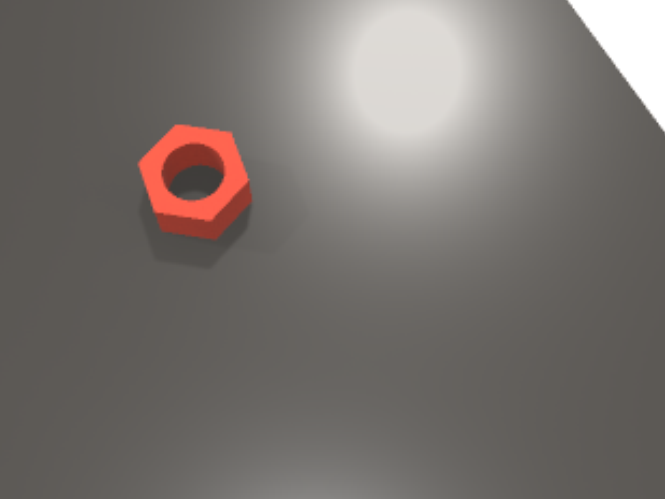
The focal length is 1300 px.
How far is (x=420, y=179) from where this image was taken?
26.3 cm

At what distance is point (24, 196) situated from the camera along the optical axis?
263mm

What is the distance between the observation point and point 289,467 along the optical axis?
24.3cm

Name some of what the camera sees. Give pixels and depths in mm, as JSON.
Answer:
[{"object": "nut", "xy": [184, 155], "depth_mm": 260}]

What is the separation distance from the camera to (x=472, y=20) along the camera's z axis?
27.7 cm

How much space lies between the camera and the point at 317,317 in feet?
0.830
